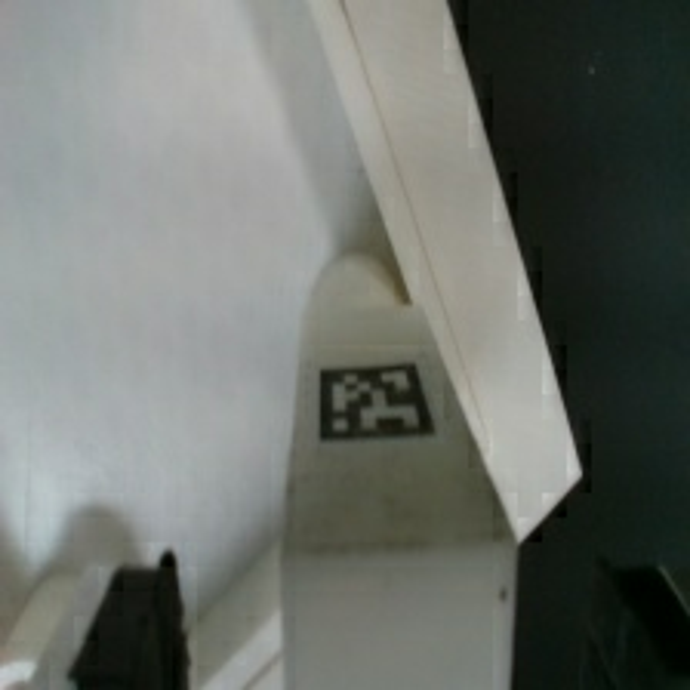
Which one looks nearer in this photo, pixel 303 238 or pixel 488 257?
pixel 488 257

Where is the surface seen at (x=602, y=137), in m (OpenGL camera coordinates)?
(0.078, 0.035, -0.152)

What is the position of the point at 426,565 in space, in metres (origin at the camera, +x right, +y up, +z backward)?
(0.010, -0.017, -0.067)

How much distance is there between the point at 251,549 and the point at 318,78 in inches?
3.56

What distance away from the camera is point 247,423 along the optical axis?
0.517ft

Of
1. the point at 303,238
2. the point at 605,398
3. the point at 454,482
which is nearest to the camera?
the point at 454,482

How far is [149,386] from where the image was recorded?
0.503ft

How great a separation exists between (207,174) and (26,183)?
0.051 metres

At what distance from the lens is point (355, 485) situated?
0.254ft

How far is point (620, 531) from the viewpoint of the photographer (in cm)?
17.9

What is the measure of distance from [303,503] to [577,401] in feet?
0.415

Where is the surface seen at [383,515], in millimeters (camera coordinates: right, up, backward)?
(5, -15, -72)

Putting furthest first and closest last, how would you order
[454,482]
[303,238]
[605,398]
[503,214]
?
[605,398] > [303,238] > [503,214] > [454,482]

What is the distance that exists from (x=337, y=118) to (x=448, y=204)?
0.039 metres

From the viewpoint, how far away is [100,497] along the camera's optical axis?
0.159 m

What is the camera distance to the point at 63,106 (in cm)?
13.6

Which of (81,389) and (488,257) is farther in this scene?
(81,389)

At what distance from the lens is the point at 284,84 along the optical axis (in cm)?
13.9

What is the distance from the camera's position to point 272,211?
14.6cm

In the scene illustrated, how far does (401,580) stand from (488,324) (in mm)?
72

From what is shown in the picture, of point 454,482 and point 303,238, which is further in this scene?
point 303,238

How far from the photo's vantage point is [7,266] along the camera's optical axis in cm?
14.3

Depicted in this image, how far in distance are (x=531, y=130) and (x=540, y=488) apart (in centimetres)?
6.1
